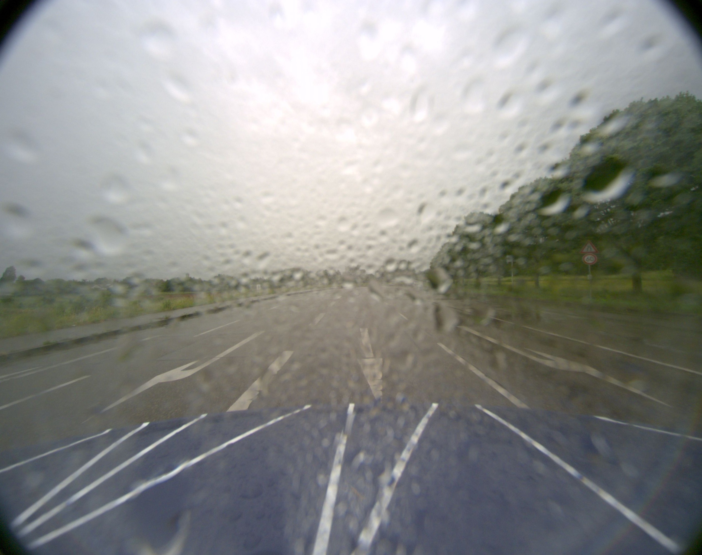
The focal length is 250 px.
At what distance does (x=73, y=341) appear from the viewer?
7.10 meters

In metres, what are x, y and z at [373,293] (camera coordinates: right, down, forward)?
(2.35, 1.47, 27.32)

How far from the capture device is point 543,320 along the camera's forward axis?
80.8ft

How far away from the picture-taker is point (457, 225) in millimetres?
44965

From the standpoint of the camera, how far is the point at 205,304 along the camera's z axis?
16.9 m

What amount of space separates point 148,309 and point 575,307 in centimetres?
2354

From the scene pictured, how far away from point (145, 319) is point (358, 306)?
10.5 metres

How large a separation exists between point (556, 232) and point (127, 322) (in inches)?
1156

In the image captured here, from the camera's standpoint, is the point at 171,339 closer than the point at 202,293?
Yes

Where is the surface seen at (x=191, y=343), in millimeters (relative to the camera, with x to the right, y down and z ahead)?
(-4656, 1825, 7124)

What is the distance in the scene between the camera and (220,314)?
521 inches

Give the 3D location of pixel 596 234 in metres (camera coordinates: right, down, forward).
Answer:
(18.05, -3.36, 18.24)

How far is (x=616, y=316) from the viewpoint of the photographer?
36.5 ft

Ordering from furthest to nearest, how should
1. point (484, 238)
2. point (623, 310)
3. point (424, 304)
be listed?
point (484, 238), point (424, 304), point (623, 310)

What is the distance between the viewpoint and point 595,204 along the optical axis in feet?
47.4

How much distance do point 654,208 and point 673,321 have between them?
702 cm

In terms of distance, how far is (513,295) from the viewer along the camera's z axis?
61.7ft

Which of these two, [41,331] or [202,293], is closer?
[41,331]

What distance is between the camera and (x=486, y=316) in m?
10.6

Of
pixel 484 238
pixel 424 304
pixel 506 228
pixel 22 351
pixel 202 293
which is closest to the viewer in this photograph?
pixel 22 351

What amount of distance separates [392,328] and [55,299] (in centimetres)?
11093

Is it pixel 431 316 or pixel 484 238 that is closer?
pixel 431 316

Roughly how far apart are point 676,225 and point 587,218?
364 cm
